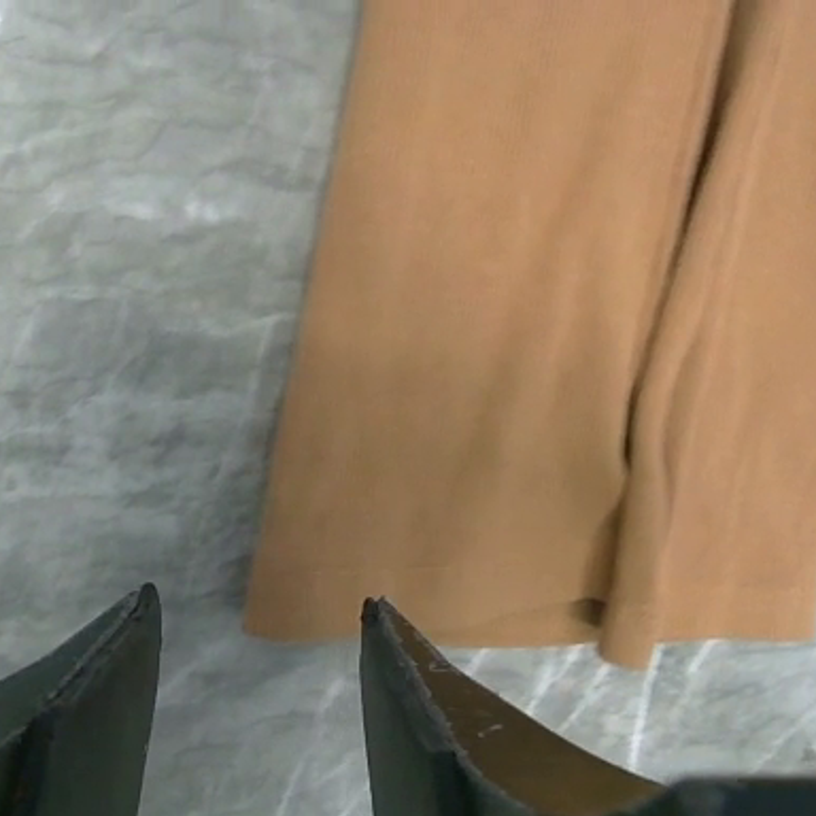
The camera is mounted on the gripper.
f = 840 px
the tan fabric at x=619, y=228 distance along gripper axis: 4.3 inches
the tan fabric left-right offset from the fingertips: right: 3.4 inches
